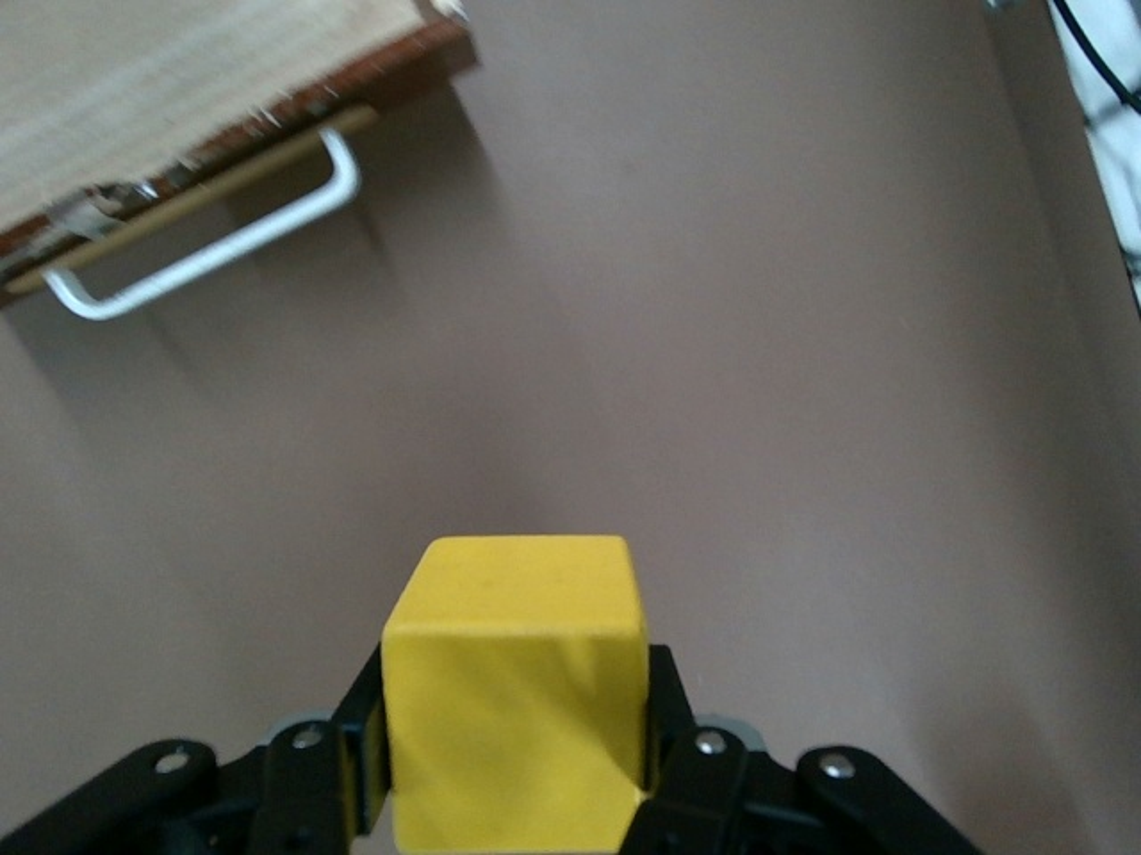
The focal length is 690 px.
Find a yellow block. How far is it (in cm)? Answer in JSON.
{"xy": [512, 645], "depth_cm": 12.6}
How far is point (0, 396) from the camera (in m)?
0.495
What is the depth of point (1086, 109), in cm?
45.2
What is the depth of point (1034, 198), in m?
0.491
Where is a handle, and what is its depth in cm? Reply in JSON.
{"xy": [334, 195], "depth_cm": 33.6}
